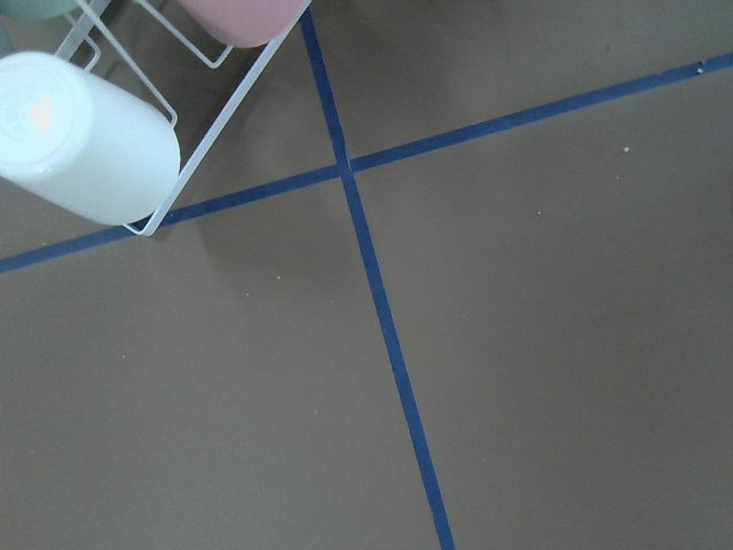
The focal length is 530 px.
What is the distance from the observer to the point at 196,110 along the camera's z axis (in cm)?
39.3

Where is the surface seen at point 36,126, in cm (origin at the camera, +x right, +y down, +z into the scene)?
(-14.4, -6.6, 23.1)

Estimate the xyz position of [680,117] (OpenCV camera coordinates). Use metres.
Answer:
(0.224, -0.115, 0.379)

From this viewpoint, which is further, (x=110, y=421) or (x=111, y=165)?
(x=110, y=421)

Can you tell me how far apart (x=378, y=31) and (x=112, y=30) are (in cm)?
19.9

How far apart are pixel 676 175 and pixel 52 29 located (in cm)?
47.2

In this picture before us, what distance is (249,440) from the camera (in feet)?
1.264

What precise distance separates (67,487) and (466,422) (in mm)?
296

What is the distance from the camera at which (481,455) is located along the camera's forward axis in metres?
0.378

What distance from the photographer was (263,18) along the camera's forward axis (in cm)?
31.6

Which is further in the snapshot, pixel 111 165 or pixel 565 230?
pixel 565 230

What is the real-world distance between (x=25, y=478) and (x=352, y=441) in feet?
0.800

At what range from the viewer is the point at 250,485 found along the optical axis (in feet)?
1.261

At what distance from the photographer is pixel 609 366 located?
376mm

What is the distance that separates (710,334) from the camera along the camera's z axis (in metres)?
0.373

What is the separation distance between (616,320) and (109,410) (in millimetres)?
372

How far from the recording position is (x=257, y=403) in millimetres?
386

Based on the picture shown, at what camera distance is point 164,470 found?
1.271 ft

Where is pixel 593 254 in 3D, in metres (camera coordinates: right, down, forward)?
(0.161, -0.017, 0.379)

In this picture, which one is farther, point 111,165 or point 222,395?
point 222,395

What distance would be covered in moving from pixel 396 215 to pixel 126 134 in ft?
0.622
